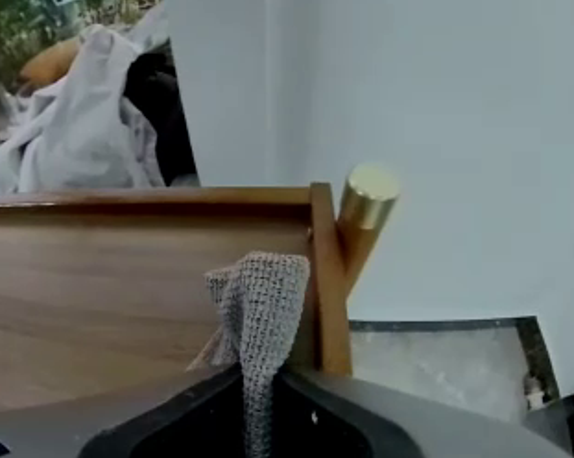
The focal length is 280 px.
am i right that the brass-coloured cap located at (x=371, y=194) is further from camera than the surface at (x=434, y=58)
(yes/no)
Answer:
No.
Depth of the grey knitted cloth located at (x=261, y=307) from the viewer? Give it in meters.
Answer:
Maybe 0.096 m.
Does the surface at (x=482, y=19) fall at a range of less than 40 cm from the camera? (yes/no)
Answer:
Yes.
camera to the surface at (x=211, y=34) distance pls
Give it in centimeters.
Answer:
I'd estimate 21.8 cm.
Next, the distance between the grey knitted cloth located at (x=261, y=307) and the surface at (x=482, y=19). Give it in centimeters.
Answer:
The distance is about 32.5 cm.
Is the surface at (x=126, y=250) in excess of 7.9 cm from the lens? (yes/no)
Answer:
Yes.
